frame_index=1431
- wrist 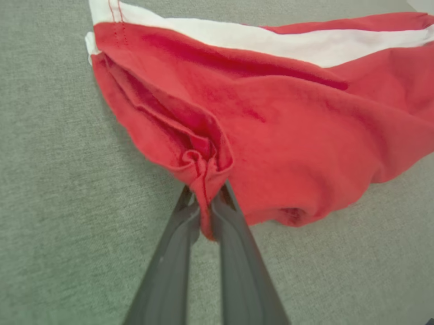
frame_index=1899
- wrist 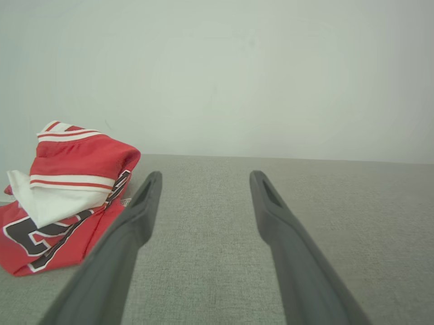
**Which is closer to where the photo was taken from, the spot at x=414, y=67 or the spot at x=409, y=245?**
spot at x=409, y=245

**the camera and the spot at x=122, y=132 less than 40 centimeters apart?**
no

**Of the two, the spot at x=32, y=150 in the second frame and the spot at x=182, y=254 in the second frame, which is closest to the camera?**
spot at x=182, y=254 in the second frame

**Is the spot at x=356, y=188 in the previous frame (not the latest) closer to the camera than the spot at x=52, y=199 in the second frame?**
yes

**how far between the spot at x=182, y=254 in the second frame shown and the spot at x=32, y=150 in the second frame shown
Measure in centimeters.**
71

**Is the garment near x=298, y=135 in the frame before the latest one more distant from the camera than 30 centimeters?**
no

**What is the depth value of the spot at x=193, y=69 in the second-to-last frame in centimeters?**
15

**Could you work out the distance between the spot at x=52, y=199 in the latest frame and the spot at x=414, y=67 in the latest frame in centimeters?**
86

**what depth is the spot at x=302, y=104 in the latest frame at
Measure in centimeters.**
63

